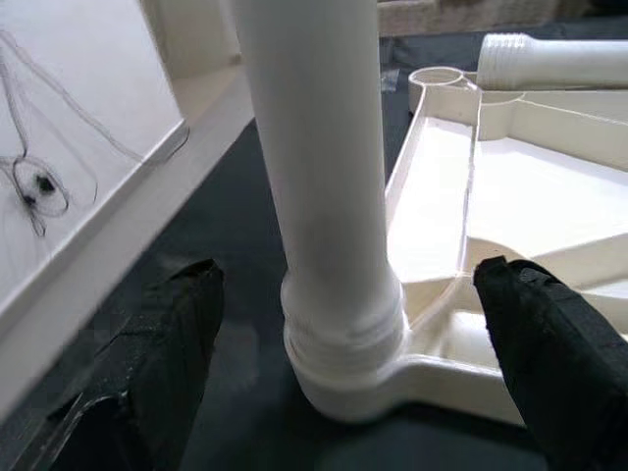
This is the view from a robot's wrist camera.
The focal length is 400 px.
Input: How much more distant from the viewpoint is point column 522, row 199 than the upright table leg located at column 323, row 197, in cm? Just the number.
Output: 17.0
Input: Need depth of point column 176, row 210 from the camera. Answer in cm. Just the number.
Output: 33.7
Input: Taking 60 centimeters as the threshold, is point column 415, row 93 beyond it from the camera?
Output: No.
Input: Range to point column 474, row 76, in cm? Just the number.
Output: 36.7
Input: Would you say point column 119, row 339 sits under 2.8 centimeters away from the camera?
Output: No.
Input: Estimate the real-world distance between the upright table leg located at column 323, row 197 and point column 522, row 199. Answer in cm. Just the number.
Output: 22.3
